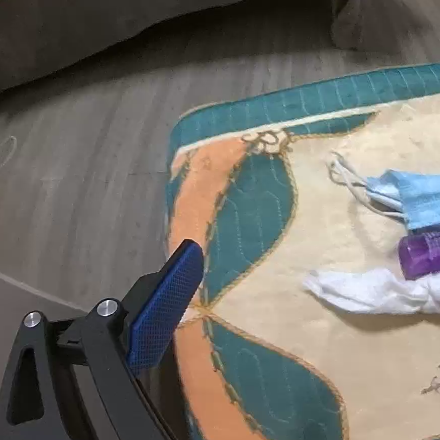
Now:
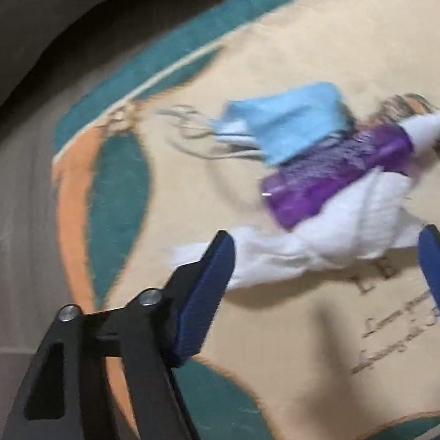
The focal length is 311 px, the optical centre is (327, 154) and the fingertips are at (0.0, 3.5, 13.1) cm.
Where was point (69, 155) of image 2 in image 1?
[202, 153]
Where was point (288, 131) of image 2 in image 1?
[429, 207]
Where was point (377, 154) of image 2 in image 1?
out of view
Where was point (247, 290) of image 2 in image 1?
[371, 316]
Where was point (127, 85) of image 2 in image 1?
[279, 113]
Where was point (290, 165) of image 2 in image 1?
[425, 232]
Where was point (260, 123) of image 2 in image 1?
[410, 194]
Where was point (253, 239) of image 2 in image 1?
[394, 280]
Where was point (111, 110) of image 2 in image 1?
[260, 130]
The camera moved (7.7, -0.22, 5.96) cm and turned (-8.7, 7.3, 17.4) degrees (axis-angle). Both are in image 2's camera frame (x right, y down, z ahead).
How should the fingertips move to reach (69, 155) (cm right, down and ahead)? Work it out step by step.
In image 1: (202, 153)
Lens distortion: too large to triangulate
Estimated depth ≈ 21.1 cm
Right of the camera ≈ -23.4 cm
Down from the camera ≈ 0.1 cm
From the fingertips = (right, down, depth) − fingertips = (-23.4, 0.1, 21.1) − (0.0, 3.5, 13.1) = (-23.4, -3.4, 8.0) cm
Between the fingers? no
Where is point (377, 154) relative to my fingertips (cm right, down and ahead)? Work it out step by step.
In image 1: out of view, so can't triangulate
Estimated depth ≈ 16.9 cm
Right of the camera = (x − centre x) × depth / focal length = (377 − 327) × 16.9 / 311 = 2.7 cm
Down from the camera = (y − centre y) × depth / focal length = (154 − 154) × 16.9 / 311 = 0.0 cm
From the fingertips = (right, down, depth) − fingertips = (2.7, 0.0, 16.9) − (0.0, 3.5, 13.1) = (2.7, -3.5, 3.8) cm
Between the fingers? no
